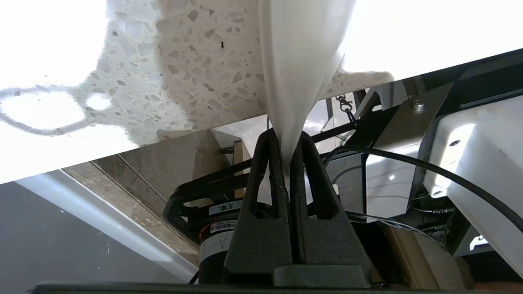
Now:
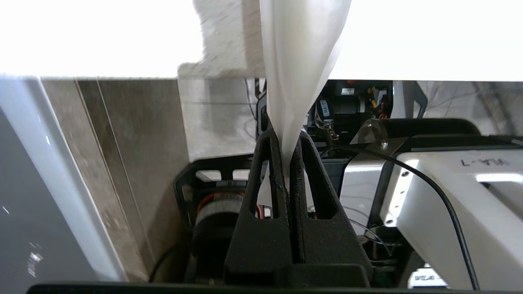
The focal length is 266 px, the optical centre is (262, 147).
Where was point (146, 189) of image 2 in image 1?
[165, 179]
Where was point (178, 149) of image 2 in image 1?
hidden
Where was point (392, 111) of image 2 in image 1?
hidden
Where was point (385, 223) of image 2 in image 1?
[432, 194]
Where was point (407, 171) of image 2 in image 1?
[457, 140]
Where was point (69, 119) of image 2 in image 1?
hidden
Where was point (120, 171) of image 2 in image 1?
[128, 177]
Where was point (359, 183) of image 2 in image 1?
[389, 170]
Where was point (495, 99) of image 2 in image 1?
out of view
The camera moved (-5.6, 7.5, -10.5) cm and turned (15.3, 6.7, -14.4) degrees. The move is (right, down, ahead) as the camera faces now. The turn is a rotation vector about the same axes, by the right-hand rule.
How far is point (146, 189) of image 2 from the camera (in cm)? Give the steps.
In image 1: (165, 179)
Lens distortion: small
Corrected for the turn = (165, 179) rotated by (-15.3, -6.7, 14.4) degrees = (106, 225)
Disparity in x = 106 - 146 = -40 px
Pixels from centre = 106 - 262 = -156 px
Depth = (focal length * move right - pixels from centre * move ahead) / disparity = (266 * (-5.6) - (-156) * (-10.5)) / (-40) = (-1489.6 - 1638) / (-40) = -3127.6 / (-40) = 78.2 cm
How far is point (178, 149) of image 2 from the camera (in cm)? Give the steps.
In image 1: hidden, so can't triangulate
Estimated depth ~ 113.9 cm
